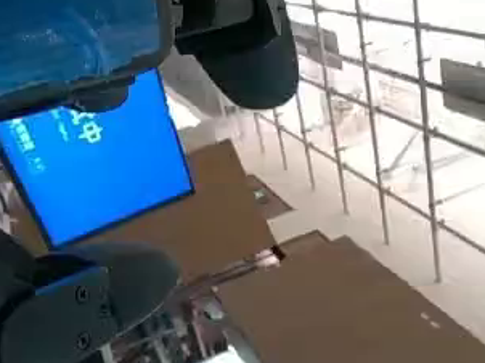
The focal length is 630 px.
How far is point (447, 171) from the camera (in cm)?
389.3
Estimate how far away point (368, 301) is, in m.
3.491
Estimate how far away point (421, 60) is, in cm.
371.5
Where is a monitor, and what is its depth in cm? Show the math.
Location: (89, 171)
Edges: (19, 188), (176, 134)
Apparent size = sqrt((176 - 19)**2 + (188 - 134)**2) = 166 px
True size ~ 36.6 cm
Depth = focal length * true size / apparent size = 630 * 36.6 / 166 = 138.9 cm
